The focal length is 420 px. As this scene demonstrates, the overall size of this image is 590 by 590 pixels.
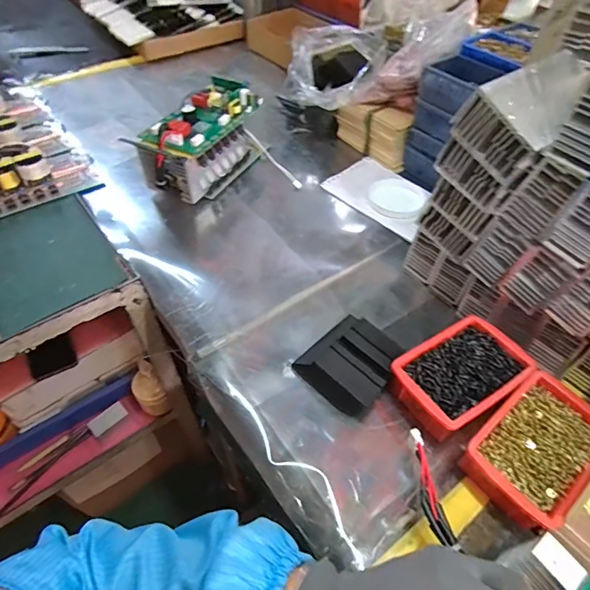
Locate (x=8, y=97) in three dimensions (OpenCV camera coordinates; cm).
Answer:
(-60.9, -42.0, 88.6)

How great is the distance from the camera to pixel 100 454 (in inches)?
33.28

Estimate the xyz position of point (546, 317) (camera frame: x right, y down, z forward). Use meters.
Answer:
(0.302, 0.027, 0.500)

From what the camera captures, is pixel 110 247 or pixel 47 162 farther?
pixel 47 162

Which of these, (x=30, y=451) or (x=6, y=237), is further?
(x=30, y=451)

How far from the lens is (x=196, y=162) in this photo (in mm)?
658

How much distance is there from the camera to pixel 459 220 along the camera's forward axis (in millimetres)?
502

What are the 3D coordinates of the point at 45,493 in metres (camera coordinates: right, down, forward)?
(-0.478, 0.380, 0.798)

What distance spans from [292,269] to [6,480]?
688mm

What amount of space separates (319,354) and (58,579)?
321mm

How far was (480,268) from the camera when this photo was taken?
1.694ft

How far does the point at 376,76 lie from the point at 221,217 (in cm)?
37.6

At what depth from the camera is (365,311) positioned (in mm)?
593

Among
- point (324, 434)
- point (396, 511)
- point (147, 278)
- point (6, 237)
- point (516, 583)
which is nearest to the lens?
point (516, 583)

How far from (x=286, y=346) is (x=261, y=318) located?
0.188 ft

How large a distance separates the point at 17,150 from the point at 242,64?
64.1 centimetres

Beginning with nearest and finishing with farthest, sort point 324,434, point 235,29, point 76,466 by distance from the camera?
1. point 324,434
2. point 76,466
3. point 235,29

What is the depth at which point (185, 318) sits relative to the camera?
56.4 centimetres

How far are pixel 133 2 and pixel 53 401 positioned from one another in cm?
101.4

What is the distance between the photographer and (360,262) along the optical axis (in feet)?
2.153

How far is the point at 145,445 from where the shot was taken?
951 mm

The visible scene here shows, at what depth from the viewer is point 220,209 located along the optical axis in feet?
2.498

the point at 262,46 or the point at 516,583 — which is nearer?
the point at 516,583
